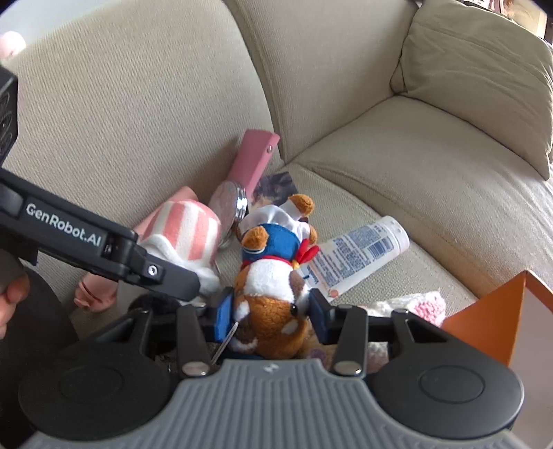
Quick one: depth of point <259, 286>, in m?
0.132 metres
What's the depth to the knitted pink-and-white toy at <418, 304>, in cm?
16.1 centimetres
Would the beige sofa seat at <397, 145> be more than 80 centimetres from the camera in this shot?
nope
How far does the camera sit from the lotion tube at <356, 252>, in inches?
9.3 inches
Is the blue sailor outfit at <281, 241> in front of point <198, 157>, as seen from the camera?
yep
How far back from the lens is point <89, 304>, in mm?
224 millimetres
